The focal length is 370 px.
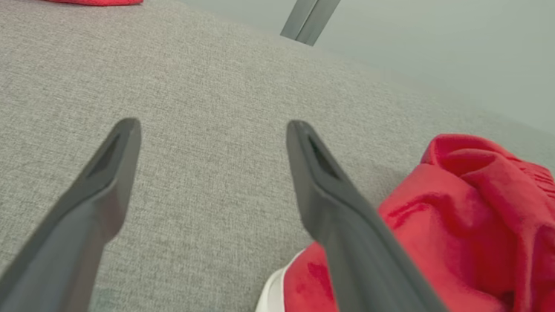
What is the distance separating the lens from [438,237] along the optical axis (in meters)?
0.212

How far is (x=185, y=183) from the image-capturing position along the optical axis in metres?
0.198

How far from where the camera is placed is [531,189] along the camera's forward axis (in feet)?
0.678

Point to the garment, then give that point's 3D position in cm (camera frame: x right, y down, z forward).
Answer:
(484, 257), at (10.2, 5.0, 21.1)

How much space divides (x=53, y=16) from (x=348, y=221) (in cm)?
27.8

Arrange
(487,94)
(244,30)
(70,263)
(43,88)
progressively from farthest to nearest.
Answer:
1. (487,94)
2. (244,30)
3. (43,88)
4. (70,263)

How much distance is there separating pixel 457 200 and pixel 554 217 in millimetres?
40

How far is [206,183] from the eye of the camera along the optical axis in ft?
0.671

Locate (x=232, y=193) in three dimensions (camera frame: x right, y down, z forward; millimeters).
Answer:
(-25, 21, 209)

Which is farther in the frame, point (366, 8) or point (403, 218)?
point (366, 8)

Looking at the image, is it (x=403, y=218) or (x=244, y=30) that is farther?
(x=244, y=30)

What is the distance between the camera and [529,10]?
0.729 meters

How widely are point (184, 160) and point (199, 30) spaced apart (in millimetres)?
174

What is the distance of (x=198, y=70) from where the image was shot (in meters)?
0.275

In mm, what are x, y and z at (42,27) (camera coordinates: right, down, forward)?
(-172, -94, 231)

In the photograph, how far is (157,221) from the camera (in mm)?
176

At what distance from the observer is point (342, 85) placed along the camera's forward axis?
1.200ft

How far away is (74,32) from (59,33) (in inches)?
0.46
